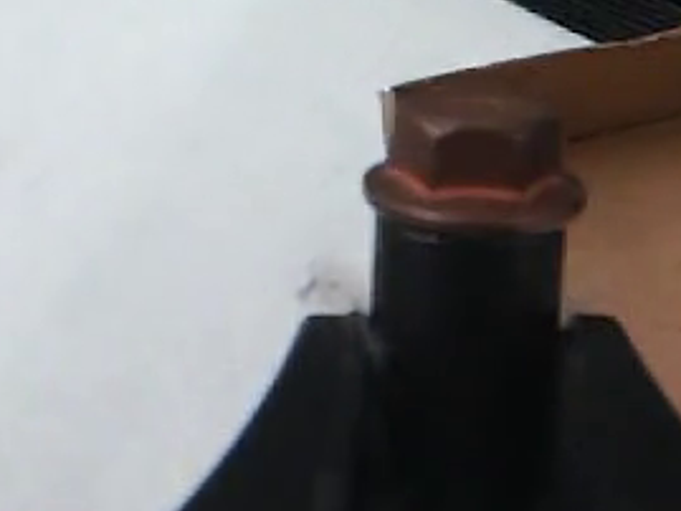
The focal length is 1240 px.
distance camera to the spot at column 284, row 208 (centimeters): 41
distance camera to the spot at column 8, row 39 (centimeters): 49
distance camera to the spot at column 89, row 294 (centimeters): 42
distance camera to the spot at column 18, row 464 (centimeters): 40
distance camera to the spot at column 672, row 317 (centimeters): 35
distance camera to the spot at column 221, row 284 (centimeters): 40
